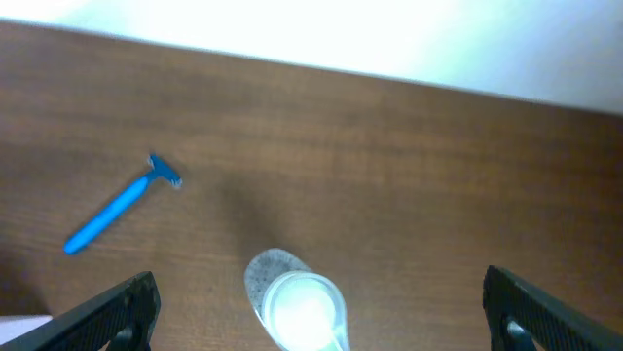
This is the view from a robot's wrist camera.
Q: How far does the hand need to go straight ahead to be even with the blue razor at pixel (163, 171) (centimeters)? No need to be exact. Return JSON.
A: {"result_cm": 21}
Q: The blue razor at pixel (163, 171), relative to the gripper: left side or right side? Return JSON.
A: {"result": "left"}
